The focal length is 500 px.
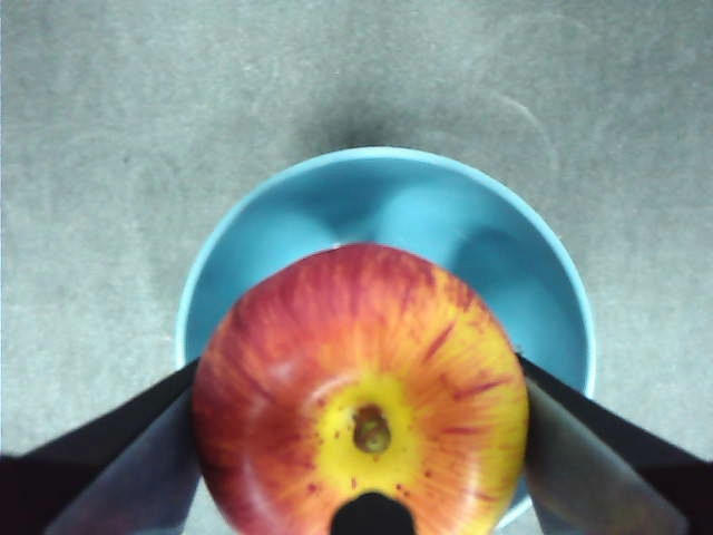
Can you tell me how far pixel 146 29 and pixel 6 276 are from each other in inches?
4.72

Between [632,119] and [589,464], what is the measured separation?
0.14 m

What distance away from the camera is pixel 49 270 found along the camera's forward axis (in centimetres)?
21.3

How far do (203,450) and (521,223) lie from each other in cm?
10.0

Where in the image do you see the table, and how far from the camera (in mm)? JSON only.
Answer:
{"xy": [101, 167], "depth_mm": 206}

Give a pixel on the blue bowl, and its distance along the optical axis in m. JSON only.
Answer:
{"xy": [446, 239], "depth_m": 0.183}

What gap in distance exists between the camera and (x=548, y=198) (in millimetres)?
192

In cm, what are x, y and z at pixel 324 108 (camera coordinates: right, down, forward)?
(-1.6, -6.1, 19.5)

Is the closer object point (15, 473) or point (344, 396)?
point (15, 473)

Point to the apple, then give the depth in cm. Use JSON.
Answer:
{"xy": [362, 390], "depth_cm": 8.9}

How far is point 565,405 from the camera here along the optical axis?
0.330 ft

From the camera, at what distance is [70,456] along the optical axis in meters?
0.08

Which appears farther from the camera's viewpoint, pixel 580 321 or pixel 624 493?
pixel 580 321

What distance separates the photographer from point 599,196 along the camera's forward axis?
190 millimetres

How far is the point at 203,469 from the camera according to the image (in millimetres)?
98

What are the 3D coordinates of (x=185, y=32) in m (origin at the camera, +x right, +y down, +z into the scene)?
(-0.070, -0.091, 0.197)

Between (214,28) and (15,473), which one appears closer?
(15,473)

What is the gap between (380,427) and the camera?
0.09 m

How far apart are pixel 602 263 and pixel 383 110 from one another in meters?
0.10

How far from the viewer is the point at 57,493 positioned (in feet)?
0.22
